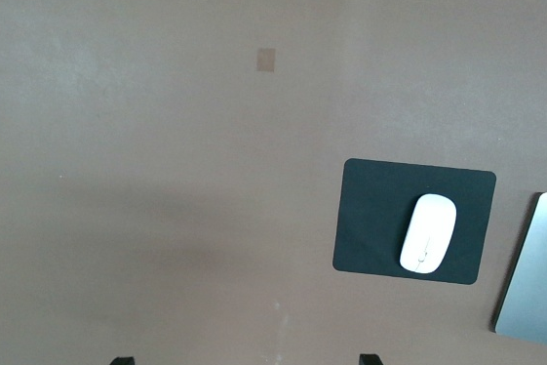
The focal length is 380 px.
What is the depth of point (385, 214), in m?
0.53
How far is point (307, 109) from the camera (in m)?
0.52
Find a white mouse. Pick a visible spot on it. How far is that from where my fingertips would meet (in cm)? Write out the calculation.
Where the fingertips would meet: at (249, 362), depth ≈ 16.4 cm
White mouse: at (431, 227), depth ≈ 50.9 cm
Ahead = object depth − fingertip depth = 50.9 − 16.4 = 34.5 cm
Right of the fingertips ≈ 22.4 cm
Down from the fingertips ≈ -5.2 cm
Total distance = √(ahead² + right² + down²) = √(34.5² + 22.4² + (-5.2)²) = 41.5 cm
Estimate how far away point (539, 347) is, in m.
0.55
